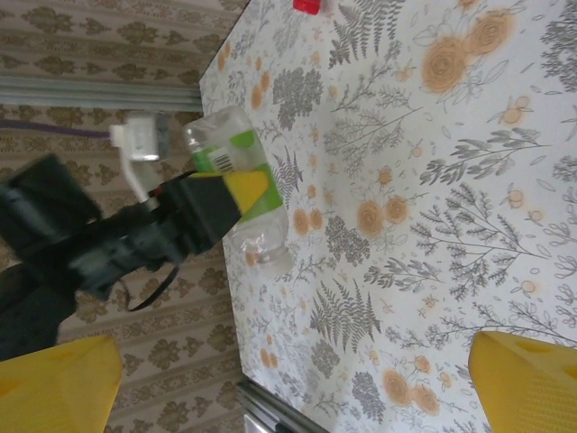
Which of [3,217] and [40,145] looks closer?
[3,217]

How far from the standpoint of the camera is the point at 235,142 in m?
0.29

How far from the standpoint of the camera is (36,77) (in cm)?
71.0

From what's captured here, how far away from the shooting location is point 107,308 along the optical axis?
2.486 ft

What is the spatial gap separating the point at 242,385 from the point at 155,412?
19.9cm

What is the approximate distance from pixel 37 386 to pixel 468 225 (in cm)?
31.1

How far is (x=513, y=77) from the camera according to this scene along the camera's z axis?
0.26m

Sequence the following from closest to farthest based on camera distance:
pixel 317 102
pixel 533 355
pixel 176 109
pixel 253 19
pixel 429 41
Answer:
pixel 533 355 < pixel 429 41 < pixel 317 102 < pixel 253 19 < pixel 176 109

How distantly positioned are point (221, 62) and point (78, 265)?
1.799 feet

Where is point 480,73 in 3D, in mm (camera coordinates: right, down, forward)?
(151, -114, 277)

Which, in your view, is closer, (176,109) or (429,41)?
(429,41)

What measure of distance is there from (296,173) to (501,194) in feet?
0.99

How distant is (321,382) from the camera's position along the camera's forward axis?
1.752ft

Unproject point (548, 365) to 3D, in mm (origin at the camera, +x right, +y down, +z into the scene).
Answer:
(52, 30, 70)

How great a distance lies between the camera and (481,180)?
287 mm

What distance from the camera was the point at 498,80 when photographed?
267 millimetres

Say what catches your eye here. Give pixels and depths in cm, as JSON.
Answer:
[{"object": "green-label bottle", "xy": [230, 149], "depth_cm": 29.4}]

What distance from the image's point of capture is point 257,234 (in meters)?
0.32
